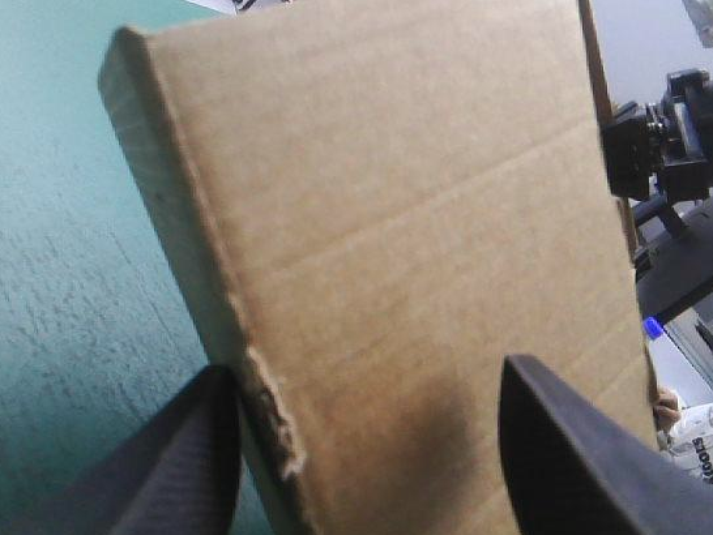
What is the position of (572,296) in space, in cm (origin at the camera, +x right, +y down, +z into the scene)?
(5.2, 0.7, 15.7)

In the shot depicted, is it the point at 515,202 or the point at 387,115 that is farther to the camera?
the point at 515,202

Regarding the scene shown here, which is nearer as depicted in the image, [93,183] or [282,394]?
[282,394]

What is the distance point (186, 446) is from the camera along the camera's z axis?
91 millimetres

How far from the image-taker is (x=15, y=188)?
0.384 metres

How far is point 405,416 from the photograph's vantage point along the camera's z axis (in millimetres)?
122

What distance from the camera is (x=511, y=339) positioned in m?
0.142

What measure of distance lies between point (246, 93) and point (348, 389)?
5.3 cm

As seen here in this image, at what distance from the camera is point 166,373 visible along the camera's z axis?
384 mm

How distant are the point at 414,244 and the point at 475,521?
6.1 centimetres

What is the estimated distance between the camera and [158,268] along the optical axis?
434mm

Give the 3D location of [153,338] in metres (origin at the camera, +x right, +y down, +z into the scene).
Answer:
(-0.122, 0.043, 0.393)

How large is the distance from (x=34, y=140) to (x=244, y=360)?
38.3 cm

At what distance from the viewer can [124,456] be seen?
8.7cm

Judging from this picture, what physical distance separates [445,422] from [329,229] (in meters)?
0.049

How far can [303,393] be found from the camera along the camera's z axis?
0.107 m

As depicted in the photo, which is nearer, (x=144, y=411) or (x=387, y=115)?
(x=387, y=115)

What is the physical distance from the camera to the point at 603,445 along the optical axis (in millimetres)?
85

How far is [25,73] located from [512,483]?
18.10 inches

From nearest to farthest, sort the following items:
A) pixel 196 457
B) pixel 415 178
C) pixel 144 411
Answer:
pixel 196 457, pixel 415 178, pixel 144 411

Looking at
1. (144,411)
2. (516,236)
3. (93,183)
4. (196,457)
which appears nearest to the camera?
(196,457)

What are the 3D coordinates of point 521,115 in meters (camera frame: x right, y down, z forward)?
(0.035, -0.033, 0.137)

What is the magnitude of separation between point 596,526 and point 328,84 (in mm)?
73
